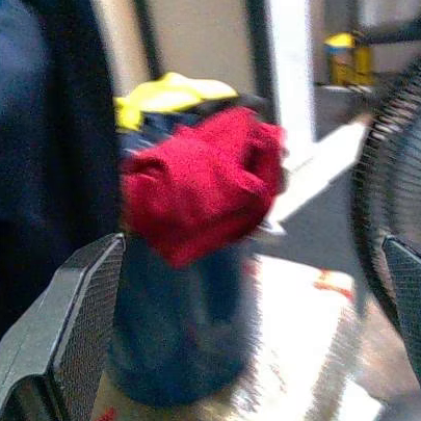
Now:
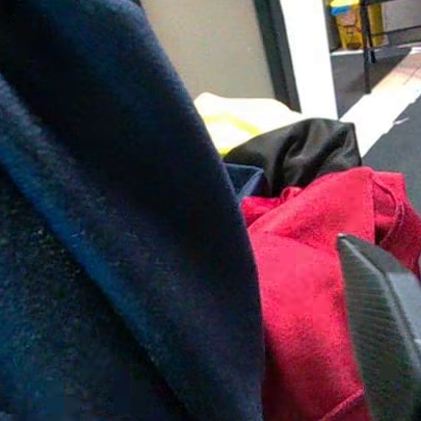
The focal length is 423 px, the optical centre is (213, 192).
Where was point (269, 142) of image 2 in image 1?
[209, 105]
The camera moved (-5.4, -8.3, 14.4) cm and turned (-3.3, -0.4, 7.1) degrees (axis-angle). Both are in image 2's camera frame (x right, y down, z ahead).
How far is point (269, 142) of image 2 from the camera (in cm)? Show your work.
In image 1: (209, 105)
Lens distortion: small
Corrected for the turn = (209, 105) rotated by (3.3, 0.4, -7.1) degrees = (200, 80)
Shift in x = 200 − 269 = -69 px
Pixels from centre = 200 − 213 = -13 px
Depth = (focal length × move right − pixels from centre × move ahead) / shift = (423 × (-5.4) − (-13) × 14.4) / (-69) = (-2284.2 − (-187.2)) / (-69) = -2097 / (-69) = 30.4 cm
